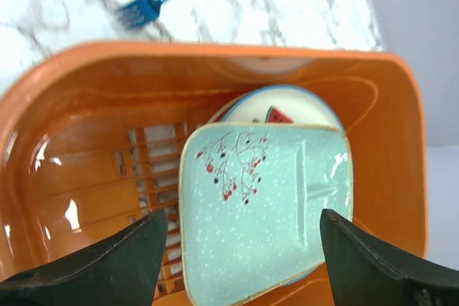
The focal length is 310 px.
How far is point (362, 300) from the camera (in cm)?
9.2
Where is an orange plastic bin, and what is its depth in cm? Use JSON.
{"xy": [85, 168], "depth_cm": 27.2}
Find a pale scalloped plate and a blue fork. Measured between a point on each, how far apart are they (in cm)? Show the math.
Pale scalloped plate: pixel (259, 182), depth ≈ 26.9 cm
Blue fork: pixel (141, 12), depth ≈ 30.9 cm
Offset across the image ≈ 20.7 cm
Depth offset = 30.9 − 26.9 = 4.0 cm
Distance = √(offset across the image² + depth offset²) = √(20.7² + 4.0²) = 21.1 cm
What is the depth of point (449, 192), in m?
0.535
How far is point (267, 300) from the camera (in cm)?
37.3
